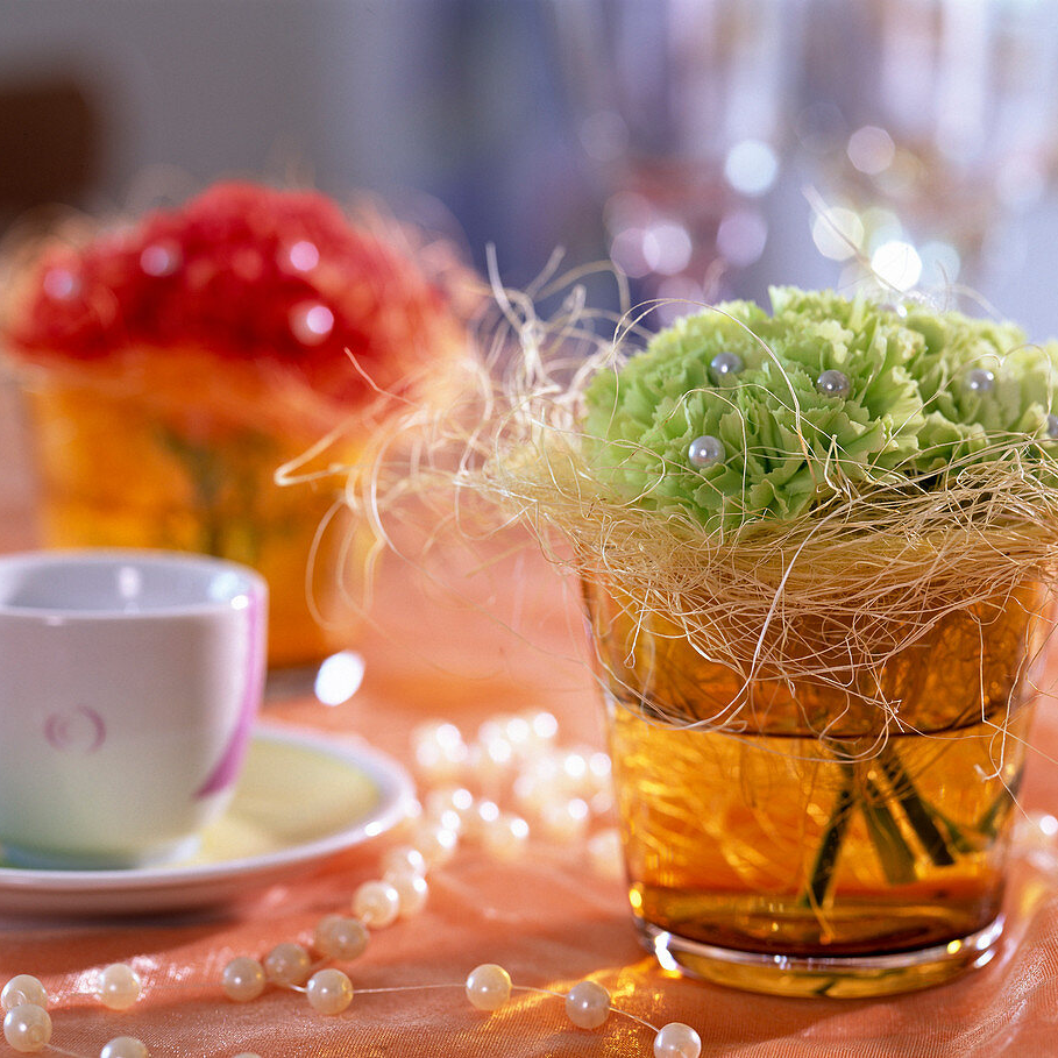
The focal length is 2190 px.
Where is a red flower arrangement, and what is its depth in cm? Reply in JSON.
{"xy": [225, 382], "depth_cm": 55.1}
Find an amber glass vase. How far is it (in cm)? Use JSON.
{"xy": [821, 800], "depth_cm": 37.0}
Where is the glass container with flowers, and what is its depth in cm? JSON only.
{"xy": [812, 616], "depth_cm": 36.2}
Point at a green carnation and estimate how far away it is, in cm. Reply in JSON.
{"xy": [830, 431], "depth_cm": 36.1}
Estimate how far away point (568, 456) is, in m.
0.386
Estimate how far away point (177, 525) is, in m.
0.569
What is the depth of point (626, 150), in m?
0.678
